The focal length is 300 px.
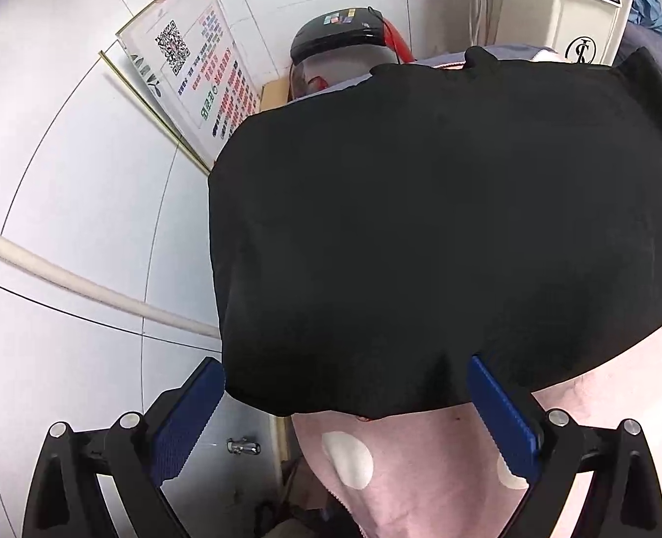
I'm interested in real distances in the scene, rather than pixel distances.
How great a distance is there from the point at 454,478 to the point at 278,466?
0.95 m

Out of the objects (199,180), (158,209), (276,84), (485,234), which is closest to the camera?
(485,234)

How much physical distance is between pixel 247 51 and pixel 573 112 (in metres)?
1.56

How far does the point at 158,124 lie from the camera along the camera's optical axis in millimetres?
675

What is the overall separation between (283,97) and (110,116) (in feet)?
3.67

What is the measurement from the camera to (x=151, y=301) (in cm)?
60.3

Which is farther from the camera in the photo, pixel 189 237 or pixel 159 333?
pixel 189 237

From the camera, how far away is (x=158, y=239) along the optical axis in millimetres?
660

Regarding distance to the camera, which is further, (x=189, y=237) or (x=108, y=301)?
(x=189, y=237)

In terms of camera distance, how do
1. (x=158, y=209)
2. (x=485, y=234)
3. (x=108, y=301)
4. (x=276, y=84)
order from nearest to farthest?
(x=485, y=234) < (x=108, y=301) < (x=158, y=209) < (x=276, y=84)

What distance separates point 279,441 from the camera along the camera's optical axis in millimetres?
969

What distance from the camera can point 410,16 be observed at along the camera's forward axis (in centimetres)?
104.8

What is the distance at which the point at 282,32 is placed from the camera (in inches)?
44.87

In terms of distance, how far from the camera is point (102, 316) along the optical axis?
451 mm

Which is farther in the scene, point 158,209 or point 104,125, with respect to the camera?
point 158,209

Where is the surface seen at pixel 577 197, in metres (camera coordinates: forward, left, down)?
(0.202, -0.225, -0.066)

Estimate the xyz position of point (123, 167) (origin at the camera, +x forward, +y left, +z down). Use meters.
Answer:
(0.553, 0.488, -0.234)

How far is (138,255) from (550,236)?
28.66 inches

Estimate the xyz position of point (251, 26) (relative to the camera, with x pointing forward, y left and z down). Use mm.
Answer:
(1074, 401, -1175)

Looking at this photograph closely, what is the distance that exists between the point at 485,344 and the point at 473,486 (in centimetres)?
17.3

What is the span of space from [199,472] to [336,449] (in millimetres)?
562

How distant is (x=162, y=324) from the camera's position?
619 millimetres

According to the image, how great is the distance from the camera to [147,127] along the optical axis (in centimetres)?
63.3
